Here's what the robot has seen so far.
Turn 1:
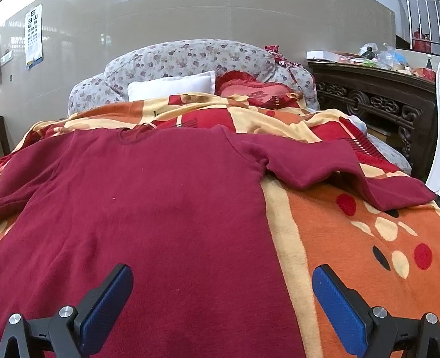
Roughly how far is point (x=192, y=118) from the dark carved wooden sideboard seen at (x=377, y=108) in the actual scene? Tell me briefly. Close to 86.9 cm.
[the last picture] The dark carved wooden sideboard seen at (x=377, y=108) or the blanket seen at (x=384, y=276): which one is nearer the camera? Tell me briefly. The blanket, by the look of it.
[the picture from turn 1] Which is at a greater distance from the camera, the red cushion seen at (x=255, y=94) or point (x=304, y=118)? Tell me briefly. The red cushion seen at (x=255, y=94) is further.
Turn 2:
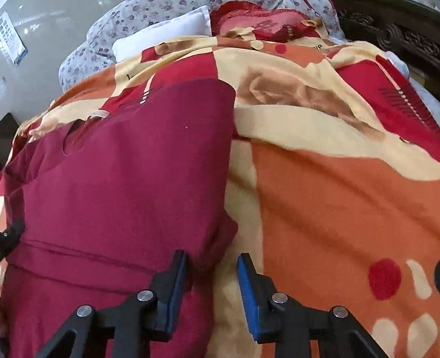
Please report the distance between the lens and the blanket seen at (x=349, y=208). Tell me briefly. Looks like 12.5 cm.
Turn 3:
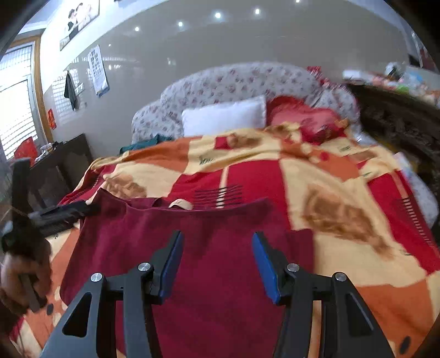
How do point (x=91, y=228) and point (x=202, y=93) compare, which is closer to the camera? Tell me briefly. It looks like point (x=91, y=228) is nearer.
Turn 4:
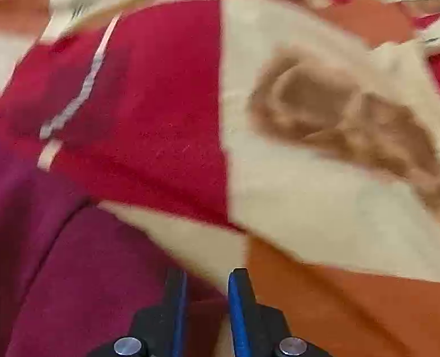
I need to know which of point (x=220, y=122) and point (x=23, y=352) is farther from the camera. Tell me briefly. Point (x=220, y=122) is deeper.
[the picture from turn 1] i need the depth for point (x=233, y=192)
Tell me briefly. Roughly 23.0 cm.
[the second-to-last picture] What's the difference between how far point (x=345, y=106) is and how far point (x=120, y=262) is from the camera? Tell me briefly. Looks like 41.1 cm.
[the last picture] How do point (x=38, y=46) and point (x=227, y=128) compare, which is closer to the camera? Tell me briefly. Point (x=227, y=128) is nearer the lens.
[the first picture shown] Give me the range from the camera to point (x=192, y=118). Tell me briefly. It's 49.7 cm away.
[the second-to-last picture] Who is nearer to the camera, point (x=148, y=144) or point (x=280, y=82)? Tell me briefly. Point (x=280, y=82), by the look of it.
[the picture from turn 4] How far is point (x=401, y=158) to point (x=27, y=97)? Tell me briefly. Somewhere around 34.9 cm.
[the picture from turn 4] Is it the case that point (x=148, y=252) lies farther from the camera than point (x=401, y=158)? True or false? false
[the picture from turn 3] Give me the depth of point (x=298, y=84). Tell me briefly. 63.9 cm, roughly.
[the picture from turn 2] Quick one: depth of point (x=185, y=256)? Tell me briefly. Roughly 10.5 cm from the viewpoint.
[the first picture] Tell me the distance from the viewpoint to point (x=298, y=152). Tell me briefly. About 27.3 cm.
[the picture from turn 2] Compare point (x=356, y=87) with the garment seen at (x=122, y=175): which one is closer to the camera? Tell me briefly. the garment seen at (x=122, y=175)
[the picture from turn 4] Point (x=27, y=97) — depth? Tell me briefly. About 30.5 cm from the camera.
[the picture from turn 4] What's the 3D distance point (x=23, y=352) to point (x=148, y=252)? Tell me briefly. Just about 7.5 cm.
